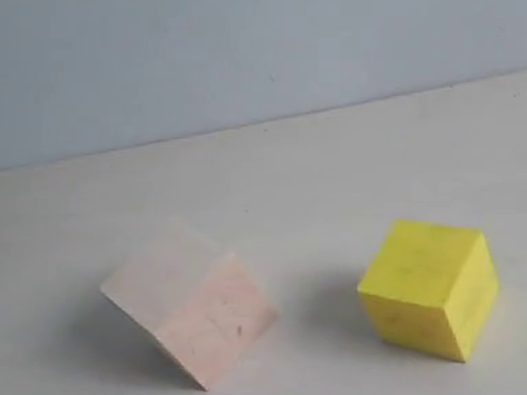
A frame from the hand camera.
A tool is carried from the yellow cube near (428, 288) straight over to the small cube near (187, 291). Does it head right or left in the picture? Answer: left
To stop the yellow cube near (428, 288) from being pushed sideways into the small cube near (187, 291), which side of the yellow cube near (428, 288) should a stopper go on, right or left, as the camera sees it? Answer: left
